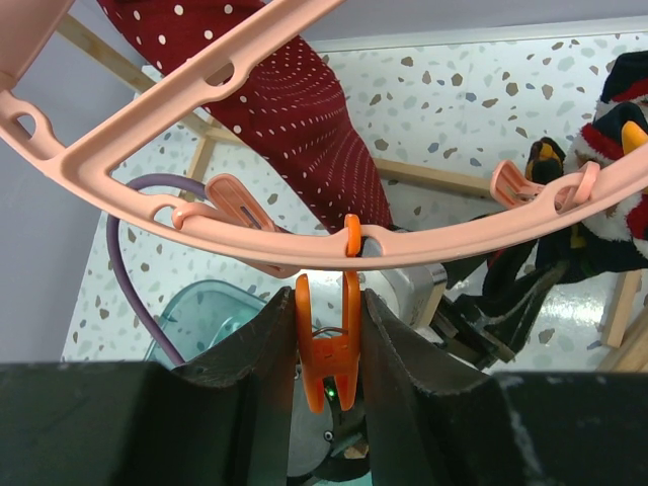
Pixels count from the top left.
What's the range from the camera to the surface at x=342, y=79? Answer in centimeters. Leave out the unit. 59.1
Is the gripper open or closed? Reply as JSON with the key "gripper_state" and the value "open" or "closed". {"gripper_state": "closed"}
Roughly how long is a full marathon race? About 42.2 kilometres
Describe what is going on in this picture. Black gripper fingers hold an orange peg at the curved edge of a pink plastic frame. A dark red cloth with white dots and some dark, festive-looking fabric items are also in view. Below are a speckled floor, pieces of wood and a translucent teal container.
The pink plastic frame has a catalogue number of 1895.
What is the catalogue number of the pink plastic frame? 1895
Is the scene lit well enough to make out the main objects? Yes, the light is bright enough to see the main objects clearly.
